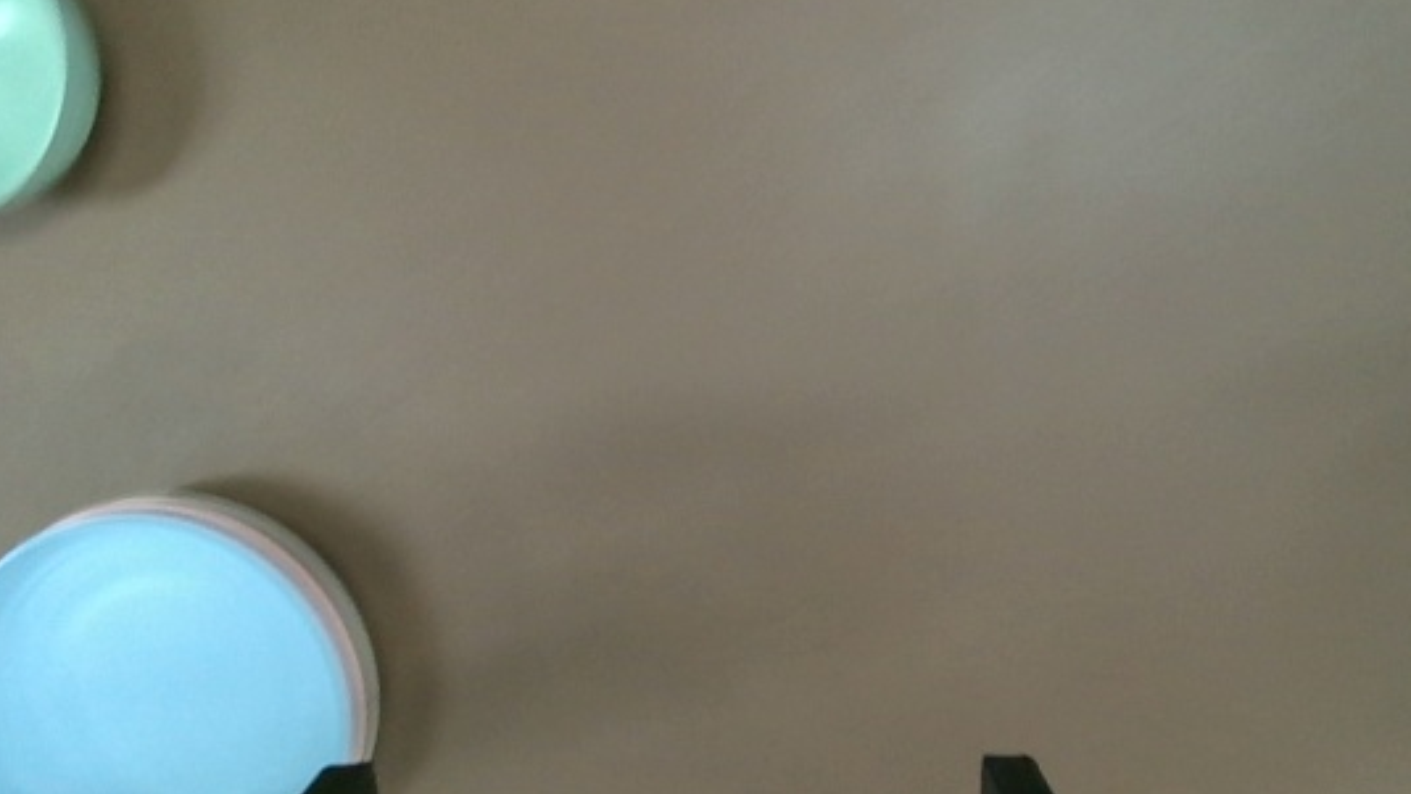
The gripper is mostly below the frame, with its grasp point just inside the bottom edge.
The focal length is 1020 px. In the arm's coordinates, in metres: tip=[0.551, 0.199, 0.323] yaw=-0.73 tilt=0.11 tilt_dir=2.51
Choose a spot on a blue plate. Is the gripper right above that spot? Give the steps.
Blue plate: pixel (151, 702)
Spot straight below the gripper: (793, 444)
Offset right in the picture ≈ -0.314 m
Offset up in the picture ≈ -0.123 m
Picture right, in the arm's axes = (cos(yaw), sin(yaw)) = (cos(-0.73), sin(-0.73)) = (0.745, -0.667)
Picture up, in the arm's axes = (-sin(yaw), cos(yaw)) = (0.667, 0.745)
Move = offset right * picture right + offset up * picture up = -0.314 * (0.745, -0.667) + (-0.123) * (0.667, 0.745) = (-0.316, 0.118) m
Goal = tip + move = (0.551, 0.199) + (-0.316, 0.118) = (0.235, 0.317) m
Length of the move = sqrt((-0.316)^2 + 0.118^2) = 0.337 m
Lined up (within 0.02 m)? 0.337 >= 0.02, so no
